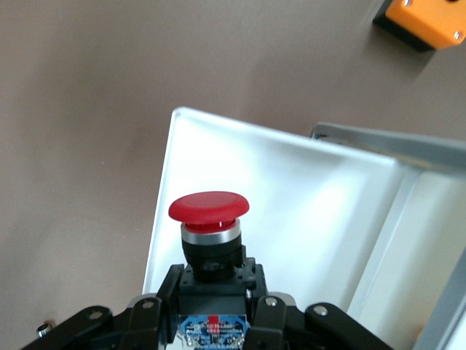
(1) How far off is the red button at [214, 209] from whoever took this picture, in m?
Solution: 0.133 metres
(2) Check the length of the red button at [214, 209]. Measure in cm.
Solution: 3.8 centimetres
